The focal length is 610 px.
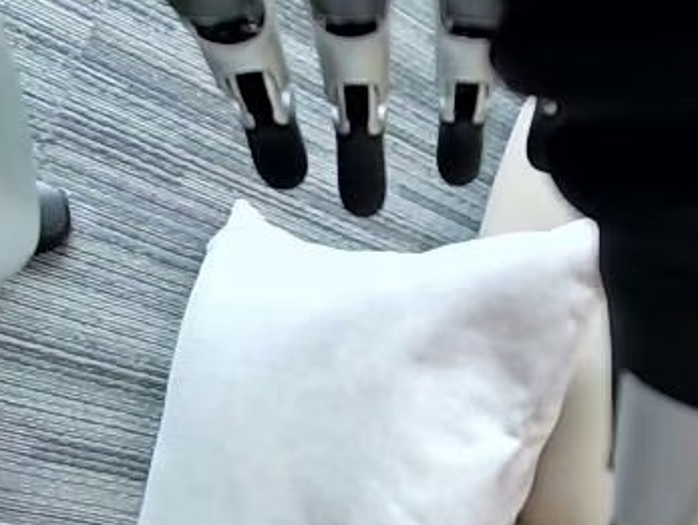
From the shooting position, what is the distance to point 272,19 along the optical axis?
0.134 metres

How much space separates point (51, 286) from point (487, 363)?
0.426 m

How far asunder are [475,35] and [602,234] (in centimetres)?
7.4

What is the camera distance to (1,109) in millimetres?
228

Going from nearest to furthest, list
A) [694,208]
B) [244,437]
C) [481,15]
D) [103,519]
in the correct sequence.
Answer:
[694,208] → [481,15] → [244,437] → [103,519]

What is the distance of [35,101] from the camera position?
22.73 inches

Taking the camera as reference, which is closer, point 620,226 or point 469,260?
point 620,226

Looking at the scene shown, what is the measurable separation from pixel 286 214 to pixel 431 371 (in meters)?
0.372

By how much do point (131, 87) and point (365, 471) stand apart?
44.8cm

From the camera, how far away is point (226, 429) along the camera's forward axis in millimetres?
396

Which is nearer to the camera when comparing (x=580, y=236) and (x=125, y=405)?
(x=580, y=236)

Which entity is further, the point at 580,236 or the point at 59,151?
the point at 59,151

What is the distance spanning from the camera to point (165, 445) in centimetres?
48.2

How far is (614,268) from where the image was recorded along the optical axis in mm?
66

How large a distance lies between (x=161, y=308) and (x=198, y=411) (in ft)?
0.592

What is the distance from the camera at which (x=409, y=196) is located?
2.264 ft

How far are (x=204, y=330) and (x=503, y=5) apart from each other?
45.6 cm

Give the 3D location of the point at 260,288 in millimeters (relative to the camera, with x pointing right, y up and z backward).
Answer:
(-62, -18, -443)

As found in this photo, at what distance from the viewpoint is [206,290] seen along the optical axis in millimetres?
525

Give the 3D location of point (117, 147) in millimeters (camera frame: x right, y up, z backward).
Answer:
(-207, 104, -596)

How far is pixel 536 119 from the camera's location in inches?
2.84

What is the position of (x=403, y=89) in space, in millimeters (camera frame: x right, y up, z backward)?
(62, 192, -687)

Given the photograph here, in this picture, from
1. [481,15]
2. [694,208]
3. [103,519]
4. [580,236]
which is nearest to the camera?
[694,208]
